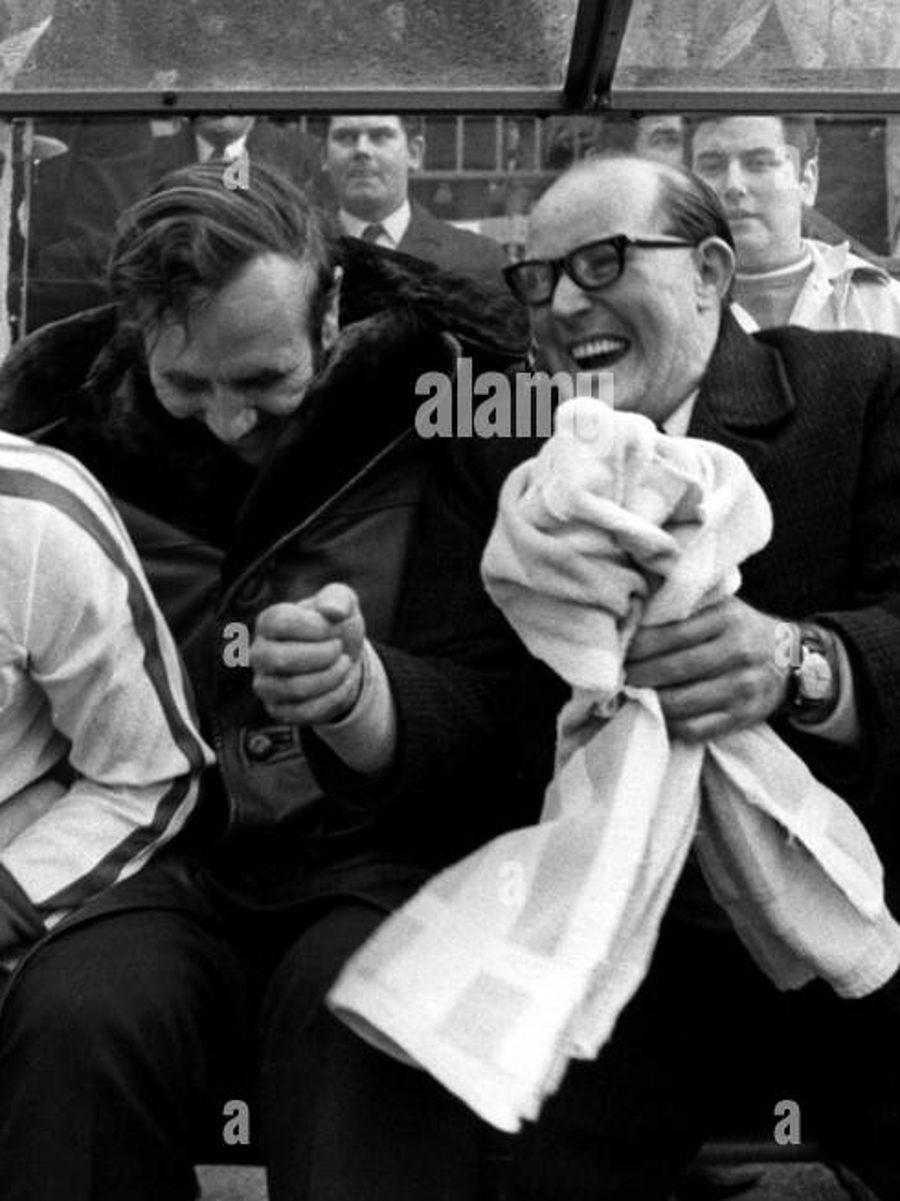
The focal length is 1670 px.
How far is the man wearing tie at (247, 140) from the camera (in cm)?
284.8
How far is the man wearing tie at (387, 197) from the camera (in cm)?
298.0
